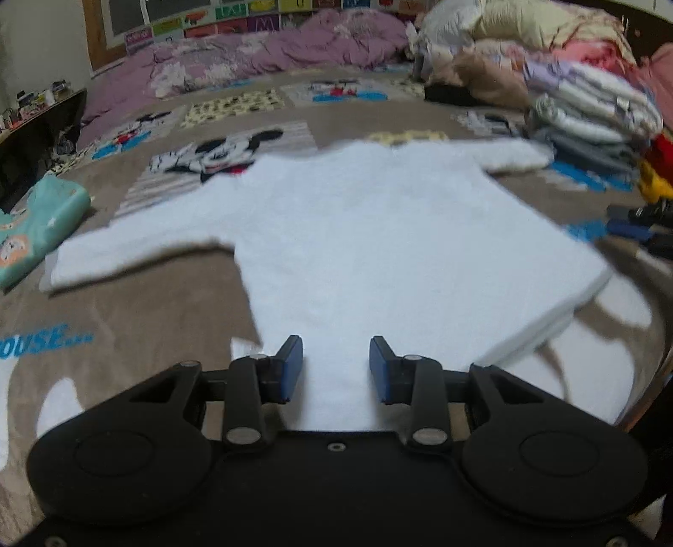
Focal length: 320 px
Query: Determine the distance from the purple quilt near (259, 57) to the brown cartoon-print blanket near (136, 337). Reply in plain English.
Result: distance from the purple quilt near (259, 57) to the brown cartoon-print blanket near (136, 337) is roughly 137.3cm
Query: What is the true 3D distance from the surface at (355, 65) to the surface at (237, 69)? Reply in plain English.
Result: The surface at (237, 69) lies at a distance from the surface at (355, 65) of about 51.5cm.
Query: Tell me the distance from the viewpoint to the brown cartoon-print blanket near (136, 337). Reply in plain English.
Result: The brown cartoon-print blanket near (136, 337) lies at roughly 20.6cm from the camera.
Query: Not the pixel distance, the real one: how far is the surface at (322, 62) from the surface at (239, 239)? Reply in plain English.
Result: Taking depth into account, the surface at (322, 62) and the surface at (239, 239) are 129.7cm apart.
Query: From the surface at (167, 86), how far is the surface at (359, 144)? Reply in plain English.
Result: The 3D distance between the surface at (167, 86) and the surface at (359, 144) comes to 118.0cm.
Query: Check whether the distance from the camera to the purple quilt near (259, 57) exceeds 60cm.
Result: yep
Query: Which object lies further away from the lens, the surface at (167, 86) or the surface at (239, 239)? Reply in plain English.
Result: Looking at the surface at (167, 86) and the surface at (239, 239), the one further back is the surface at (167, 86).
